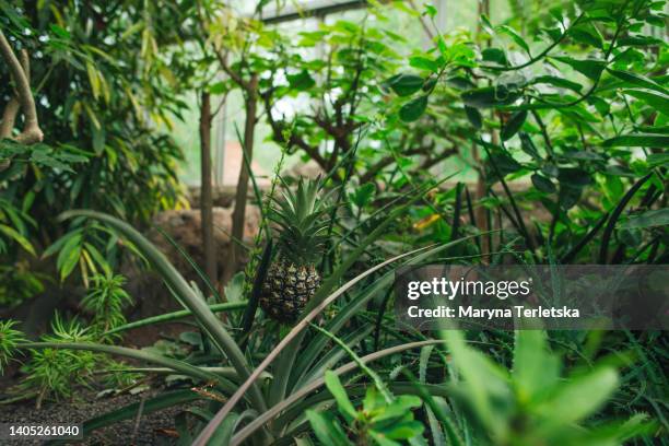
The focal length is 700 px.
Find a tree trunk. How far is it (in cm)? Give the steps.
Pixel: (244, 177)
Endpoints: (226, 280), (255, 74)
Apparent span = √((255 − 226)² + (280 − 74)²) = 208 px
Physical span ≈ 65.8 cm
Distance from the camera = focal length × physical span / apparent span = 700 × 65.8 / 208 = 221.4 cm
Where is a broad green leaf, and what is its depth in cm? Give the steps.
Pixel: (479, 382)
Endpoints: (454, 330), (504, 433)
Apparent span = √((504 − 454)² + (433 − 330)²) = 114 px
Physical span ≈ 11.2 cm
Distance from the camera = focal length × physical span / apparent span = 700 × 11.2 / 114 = 68.8 cm
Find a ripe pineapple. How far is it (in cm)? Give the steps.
Pixel: (295, 250)
Endpoints: (282, 323), (308, 180)
Apparent span = √((308 − 282)² + (323 − 180)²) = 145 px
Physical span ≈ 26.3 cm
Distance from the camera = focal length × physical span / apparent span = 700 × 26.3 / 145 = 127.0 cm
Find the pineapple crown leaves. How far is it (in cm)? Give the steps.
Pixel: (301, 220)
Endpoints: (298, 262), (303, 178)
Apparent span = √((303 − 298)² + (262 − 178)²) = 84 px
Physical span ≈ 15.4 cm
Distance from the camera = focal length × physical span / apparent span = 700 × 15.4 / 84 = 128.3 cm
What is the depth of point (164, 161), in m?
3.021
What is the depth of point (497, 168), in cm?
171.3
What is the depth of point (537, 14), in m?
2.714
